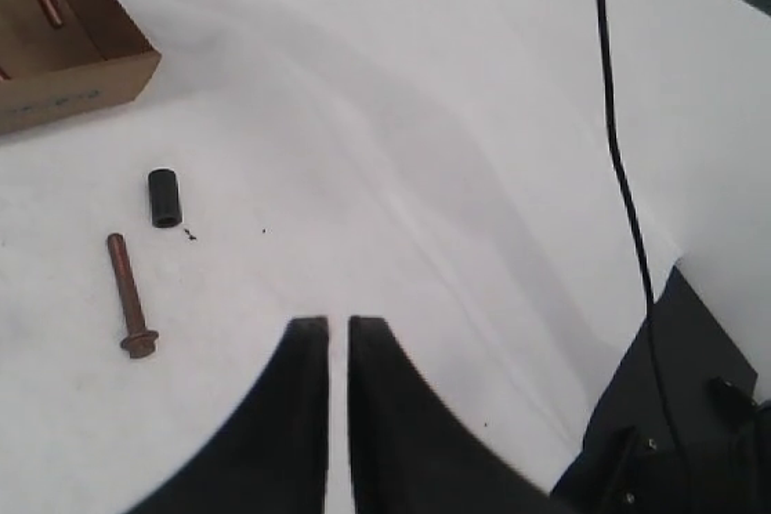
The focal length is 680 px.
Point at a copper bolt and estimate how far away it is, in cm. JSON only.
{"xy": [140, 343], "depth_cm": 36.4}
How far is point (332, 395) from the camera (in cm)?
43.4
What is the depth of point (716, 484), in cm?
49.9
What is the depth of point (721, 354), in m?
0.763
